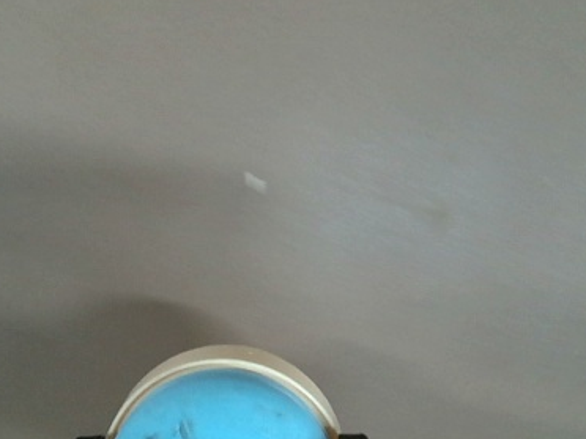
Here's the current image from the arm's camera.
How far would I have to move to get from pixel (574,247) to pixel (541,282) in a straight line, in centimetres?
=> 1.8 centimetres.
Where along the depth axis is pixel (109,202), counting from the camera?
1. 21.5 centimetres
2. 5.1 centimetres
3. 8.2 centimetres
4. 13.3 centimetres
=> 1. 21.5 centimetres
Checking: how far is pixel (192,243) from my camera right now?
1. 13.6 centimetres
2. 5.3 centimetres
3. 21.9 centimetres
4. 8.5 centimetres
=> 3. 21.9 centimetres
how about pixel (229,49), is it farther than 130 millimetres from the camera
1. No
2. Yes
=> 2. Yes
